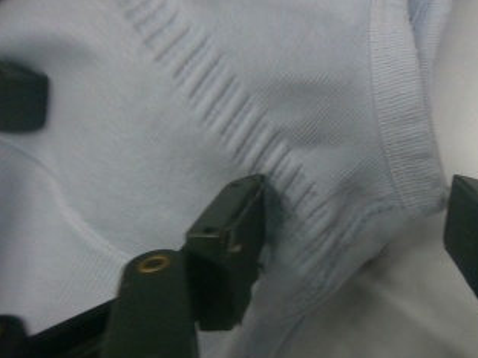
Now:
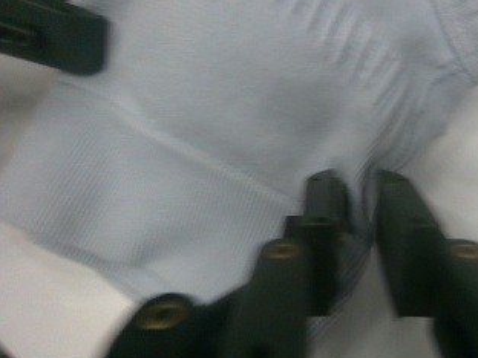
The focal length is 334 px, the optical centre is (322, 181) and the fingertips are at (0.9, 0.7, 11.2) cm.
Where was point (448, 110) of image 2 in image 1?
[378, 246]
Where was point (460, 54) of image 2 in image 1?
[400, 191]
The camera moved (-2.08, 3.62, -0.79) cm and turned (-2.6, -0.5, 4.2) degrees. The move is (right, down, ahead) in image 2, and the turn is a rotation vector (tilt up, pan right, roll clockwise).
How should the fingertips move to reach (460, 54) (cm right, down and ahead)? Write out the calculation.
In image 1: (400, 191)
Lens distortion: small
Corrected for the turn = (400, 191) rotated by (2.6, 0.5, -4.2) degrees = (403, 170)
Shift in y = 170 - 54 = 116 px
Pixels from centre = 170 - 181 = -11 px
Depth = (focal length * move down - pixels from centre * move ahead) / shift = (334 * 3.62 - (-11) * (-0.79)) / 116 = (1209.08 - 8.69) / 116 = 1200.39 / 116 = 10.3 cm
Right of the camera = (x - centre x) * depth / focal length = (460 - 322) * 10.3 / 334 = 4.3 cm
Down from the camera = (y - centre y) * depth / focal length = (54 - 181) * 10.3 / 334 = -3.9 cm
Offset = (right, down, depth) - fingertips = (4.3, -3.9, 10.3) - (0.9, 0.7, 11.2) = (3.4, -4.6, -0.9) cm
Between the fingers? no
